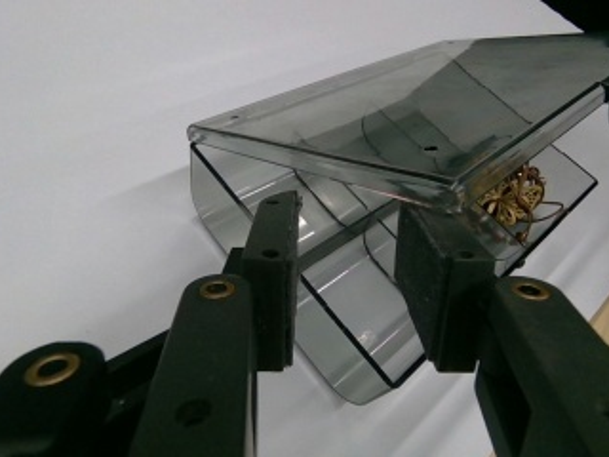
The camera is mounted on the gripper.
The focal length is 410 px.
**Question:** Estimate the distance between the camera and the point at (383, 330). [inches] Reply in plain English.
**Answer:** The camera is 7.5 inches from the point at (383, 330).

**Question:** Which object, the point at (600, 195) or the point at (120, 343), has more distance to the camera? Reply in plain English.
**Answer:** The point at (600, 195) lies farther out.

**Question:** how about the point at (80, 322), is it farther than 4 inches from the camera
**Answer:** Yep

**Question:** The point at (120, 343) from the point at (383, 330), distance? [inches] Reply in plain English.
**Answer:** My estimate is 4.4 inches.

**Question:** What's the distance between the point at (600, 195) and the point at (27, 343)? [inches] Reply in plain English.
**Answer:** My estimate is 13.9 inches.

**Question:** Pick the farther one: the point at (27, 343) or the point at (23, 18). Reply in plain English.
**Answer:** The point at (23, 18) is the more distant one.

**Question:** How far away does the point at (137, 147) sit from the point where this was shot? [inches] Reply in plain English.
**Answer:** That's 8.7 inches.

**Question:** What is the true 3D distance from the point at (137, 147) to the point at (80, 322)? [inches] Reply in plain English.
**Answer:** 3.8 inches

